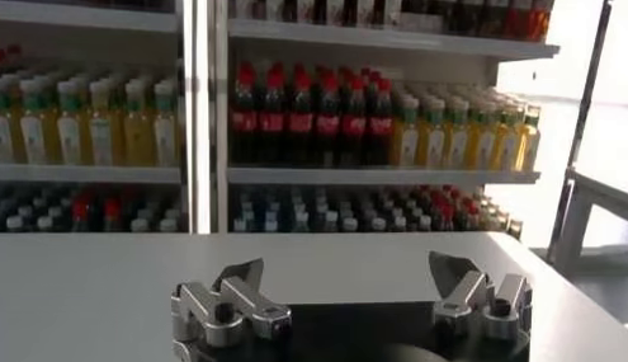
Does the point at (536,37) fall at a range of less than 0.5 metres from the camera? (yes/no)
no
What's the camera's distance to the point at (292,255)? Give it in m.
Around 0.515 metres.
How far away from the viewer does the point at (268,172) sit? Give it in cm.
It's about 106.8 centimetres away.
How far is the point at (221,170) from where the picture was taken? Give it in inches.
The camera is 40.4 inches from the point at (221,170).
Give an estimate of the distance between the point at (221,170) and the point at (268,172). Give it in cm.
~11.5 centimetres
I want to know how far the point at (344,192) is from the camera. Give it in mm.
It's 1360 millimetres away.
